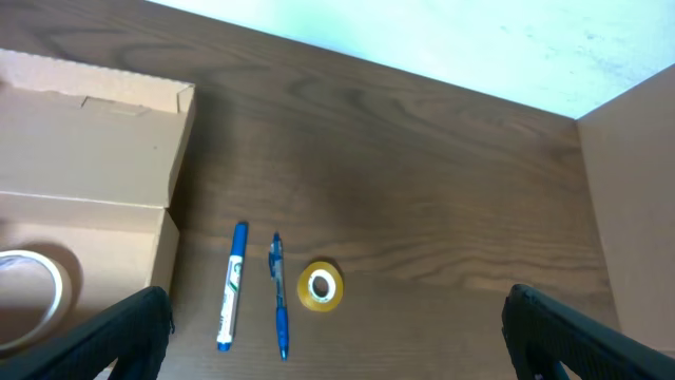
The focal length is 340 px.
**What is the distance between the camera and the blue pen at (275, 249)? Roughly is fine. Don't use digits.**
four hundred twenty-four millimetres

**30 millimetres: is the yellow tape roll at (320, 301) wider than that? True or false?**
true

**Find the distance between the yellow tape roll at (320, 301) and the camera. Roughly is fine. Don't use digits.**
four hundred four millimetres

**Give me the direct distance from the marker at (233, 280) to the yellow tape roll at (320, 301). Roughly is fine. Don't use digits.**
one hundred three millimetres

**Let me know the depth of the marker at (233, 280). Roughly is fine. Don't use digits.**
three hundred eighty-nine millimetres

